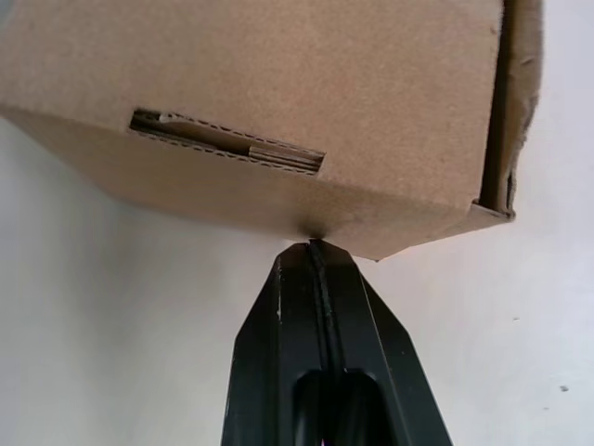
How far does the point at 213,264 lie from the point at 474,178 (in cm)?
6.9

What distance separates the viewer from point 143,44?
2.39 inches

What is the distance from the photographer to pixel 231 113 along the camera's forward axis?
61 mm

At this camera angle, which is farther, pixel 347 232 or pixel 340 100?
pixel 347 232

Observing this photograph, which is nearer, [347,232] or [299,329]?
[299,329]

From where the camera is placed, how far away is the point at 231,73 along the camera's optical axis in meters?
0.062

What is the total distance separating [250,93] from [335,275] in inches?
1.44

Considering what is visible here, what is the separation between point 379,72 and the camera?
0.223 feet

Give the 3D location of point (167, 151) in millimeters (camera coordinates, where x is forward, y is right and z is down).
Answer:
(63, -21, -12)

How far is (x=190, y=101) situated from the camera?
0.197 feet

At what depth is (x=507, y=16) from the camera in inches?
3.08

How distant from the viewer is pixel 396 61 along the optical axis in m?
0.069

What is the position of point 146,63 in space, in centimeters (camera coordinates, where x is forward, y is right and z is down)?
(6.0, -2.4, -2.6)

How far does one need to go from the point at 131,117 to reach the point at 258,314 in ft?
0.130

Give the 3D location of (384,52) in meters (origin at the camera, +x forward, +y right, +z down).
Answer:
(0.069, 0.018, -0.032)

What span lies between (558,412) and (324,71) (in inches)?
4.90

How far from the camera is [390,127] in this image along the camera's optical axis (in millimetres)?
65

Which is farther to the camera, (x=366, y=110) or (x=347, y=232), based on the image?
(x=347, y=232)

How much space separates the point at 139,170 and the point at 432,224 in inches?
2.38

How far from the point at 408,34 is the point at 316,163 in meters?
0.034

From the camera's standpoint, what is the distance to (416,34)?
72 mm
